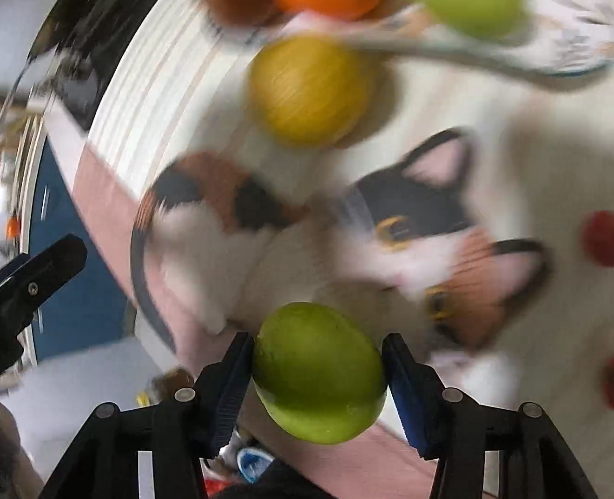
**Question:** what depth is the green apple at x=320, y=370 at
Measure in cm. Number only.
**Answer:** 9.1

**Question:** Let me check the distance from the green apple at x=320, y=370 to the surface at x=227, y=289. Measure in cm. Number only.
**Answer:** 11.5

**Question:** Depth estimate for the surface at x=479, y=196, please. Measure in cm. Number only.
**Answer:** 12.2

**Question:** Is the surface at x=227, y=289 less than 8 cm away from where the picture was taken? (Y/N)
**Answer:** N

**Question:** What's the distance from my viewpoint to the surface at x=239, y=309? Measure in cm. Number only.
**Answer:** 18.5

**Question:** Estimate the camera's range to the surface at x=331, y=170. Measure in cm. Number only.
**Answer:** 15.5

